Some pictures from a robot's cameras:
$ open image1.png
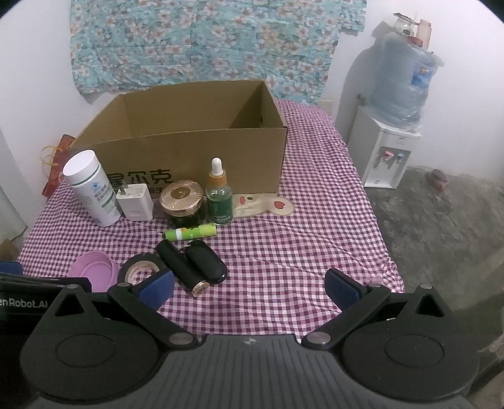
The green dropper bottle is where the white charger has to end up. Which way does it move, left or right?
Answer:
Right.
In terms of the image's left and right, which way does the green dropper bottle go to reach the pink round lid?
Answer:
Left.
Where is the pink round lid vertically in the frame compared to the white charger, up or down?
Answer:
Down.
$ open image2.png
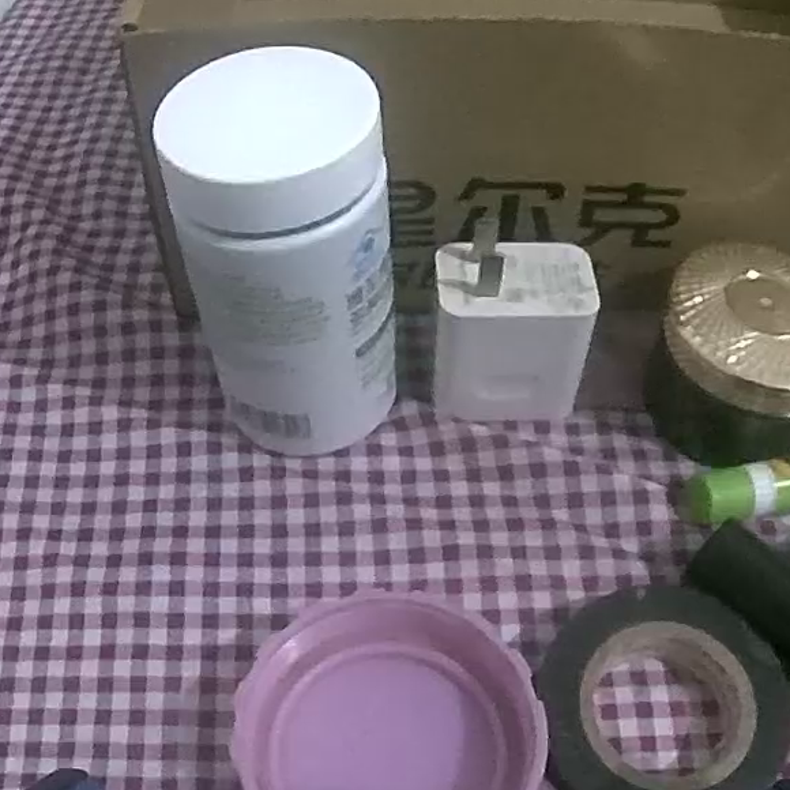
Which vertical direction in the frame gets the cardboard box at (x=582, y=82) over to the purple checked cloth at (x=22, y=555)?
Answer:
Down.
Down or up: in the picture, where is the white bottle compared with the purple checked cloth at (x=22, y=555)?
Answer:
Up.
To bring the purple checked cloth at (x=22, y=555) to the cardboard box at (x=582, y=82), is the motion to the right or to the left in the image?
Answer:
Right.
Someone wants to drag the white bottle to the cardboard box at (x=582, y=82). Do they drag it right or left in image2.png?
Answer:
Right.
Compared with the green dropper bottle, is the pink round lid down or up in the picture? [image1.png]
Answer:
Down.
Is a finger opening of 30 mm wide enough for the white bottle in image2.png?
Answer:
No.
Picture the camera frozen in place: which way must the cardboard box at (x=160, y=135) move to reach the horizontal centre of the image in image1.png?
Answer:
Right.
